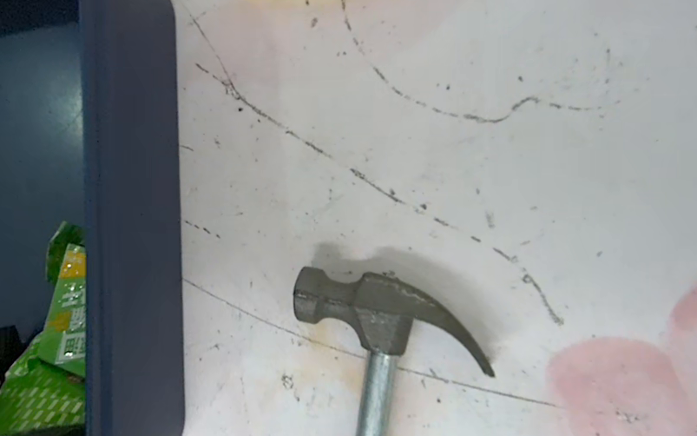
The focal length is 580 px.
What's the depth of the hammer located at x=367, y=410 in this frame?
19.4cm.
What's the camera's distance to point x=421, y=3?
21.0cm.
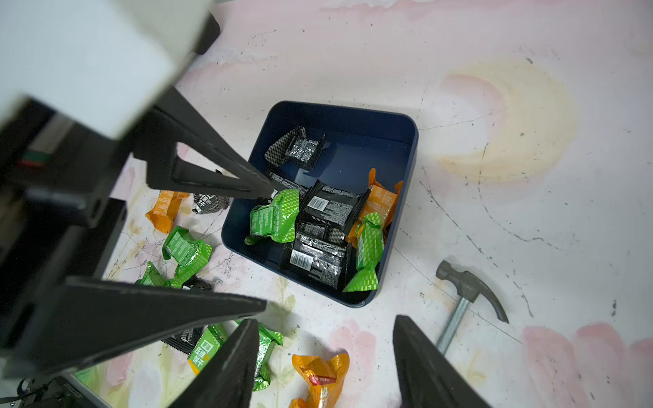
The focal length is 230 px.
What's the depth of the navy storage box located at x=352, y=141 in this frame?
30.9cm.
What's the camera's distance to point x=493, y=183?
24.5cm.
